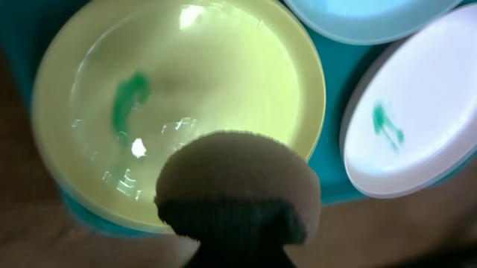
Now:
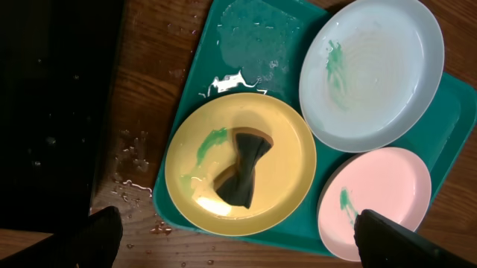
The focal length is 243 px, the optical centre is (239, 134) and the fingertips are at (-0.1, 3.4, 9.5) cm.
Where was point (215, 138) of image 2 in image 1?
[129, 95]
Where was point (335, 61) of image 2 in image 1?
out of view
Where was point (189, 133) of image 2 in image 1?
[78, 99]
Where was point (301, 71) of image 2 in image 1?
out of view
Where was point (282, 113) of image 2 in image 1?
[239, 5]
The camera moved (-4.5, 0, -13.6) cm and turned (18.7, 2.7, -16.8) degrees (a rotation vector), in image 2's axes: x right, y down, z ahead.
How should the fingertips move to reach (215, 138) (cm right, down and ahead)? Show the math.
Same point in image 1: (129, 95)
Lens distortion: small
Without the rotation = (129, 95) rotated by (-18.7, -2.7, 16.8) degrees = (122, 142)
Shift in x = 122 - 215 = -93 px
Pixels from centre = 122 - 239 = -117 px
Depth = (focal length * move right - pixels from centre * move ahead) / shift = (243 * (-4.5) - (-117) * (-13.6)) / (-93) = (-1093.5 - 1591.2) / (-93) = -2684.7 / (-93) = 28.9 cm
Right of the camera = (x - centre x) * depth / focal length = (215 - 239) * 28.9 / 243 = -2.9 cm
Down from the camera = (y - centre y) * depth / focal length = (138 - 134) * 28.9 / 243 = 0.5 cm
Offset = (right, down, depth) - fingertips = (-2.9, 0.5, 28.9) - (-0.1, 3.4, 9.5) = (-2.8, -2.9, 19.4) cm
Would the fingertips close on that exact spot? no
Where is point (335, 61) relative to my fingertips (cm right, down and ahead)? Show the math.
Same point in image 1: out of view, so can't triangulate
Depth by eye ~ 29.0 cm
Right of the camera ~ 11.6 cm
Down from the camera ~ -8.8 cm
Offset = (right, down, depth) - fingertips = (11.6, -8.8, 29.0) - (-0.1, 3.4, 9.5) = (11.7, -12.2, 19.5) cm
Would the fingertips close on that exact spot? no
